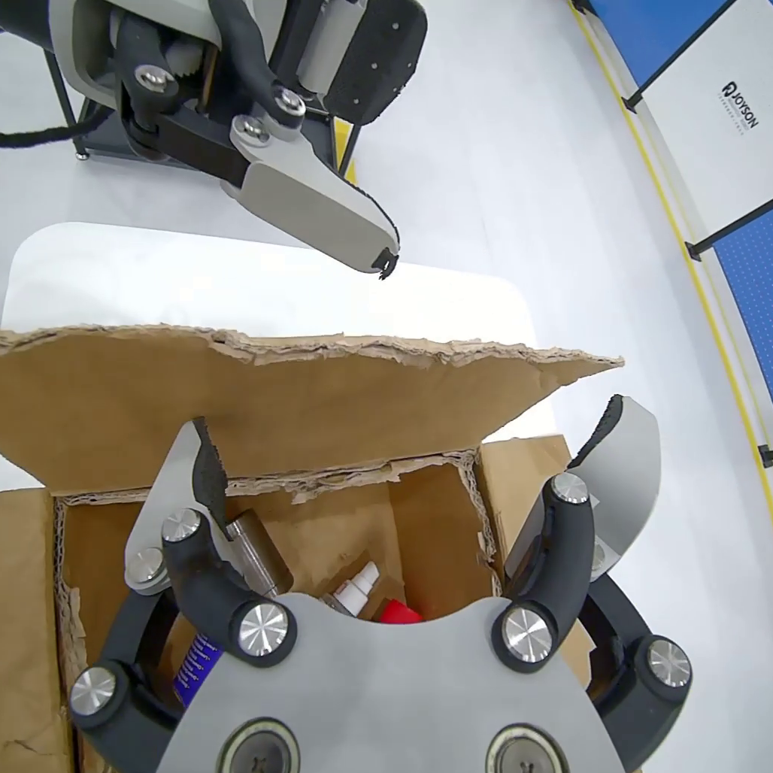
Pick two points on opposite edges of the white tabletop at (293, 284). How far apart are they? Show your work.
True size ≈ 55.4 cm
Edge pixels: (9, 276), (518, 291)
Size in the image = √((518 − 9)² + (291 − 276)²) = 509 px
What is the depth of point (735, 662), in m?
1.45
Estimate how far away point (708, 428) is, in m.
1.84
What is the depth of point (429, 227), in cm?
145.2
